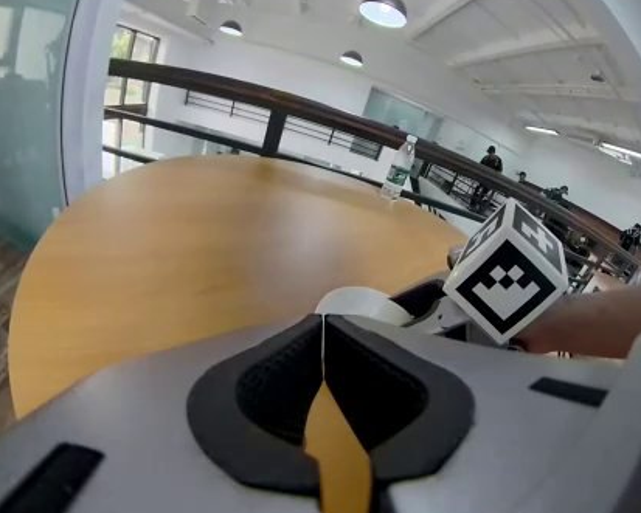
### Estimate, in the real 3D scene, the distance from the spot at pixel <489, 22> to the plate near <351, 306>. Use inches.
227.3 in.

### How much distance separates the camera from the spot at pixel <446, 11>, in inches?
97.8 in.

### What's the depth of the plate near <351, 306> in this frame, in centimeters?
29.3 cm.

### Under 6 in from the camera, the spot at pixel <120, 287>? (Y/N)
N.

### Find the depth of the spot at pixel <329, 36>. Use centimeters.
435.8 cm.

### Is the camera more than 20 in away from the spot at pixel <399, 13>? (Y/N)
Y.

